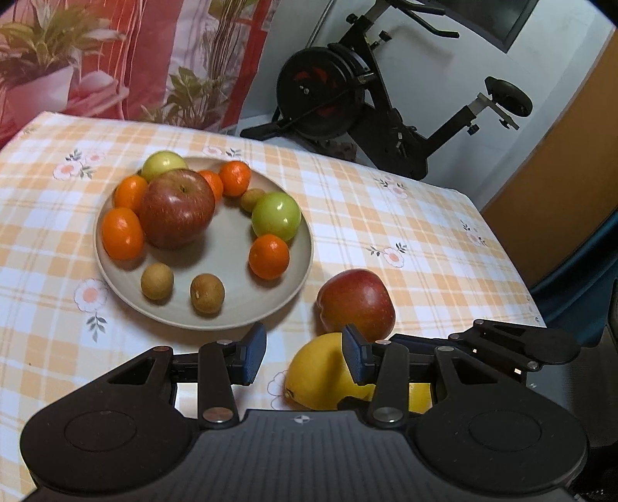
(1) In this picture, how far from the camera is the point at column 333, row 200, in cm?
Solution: 37.0cm
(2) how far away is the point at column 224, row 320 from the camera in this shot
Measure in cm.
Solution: 20.8cm
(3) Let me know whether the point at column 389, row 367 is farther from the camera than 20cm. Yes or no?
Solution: no
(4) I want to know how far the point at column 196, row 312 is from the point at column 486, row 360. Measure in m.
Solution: 0.210m
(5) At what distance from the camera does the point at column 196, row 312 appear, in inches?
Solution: 8.2in
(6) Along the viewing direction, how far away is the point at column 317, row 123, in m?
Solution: 1.285m
